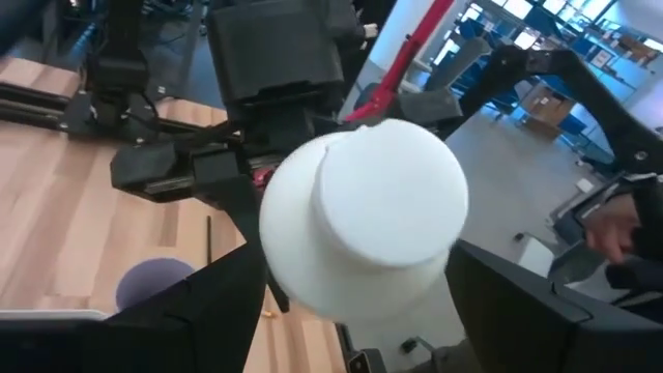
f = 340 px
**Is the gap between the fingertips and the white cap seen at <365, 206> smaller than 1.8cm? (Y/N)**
N

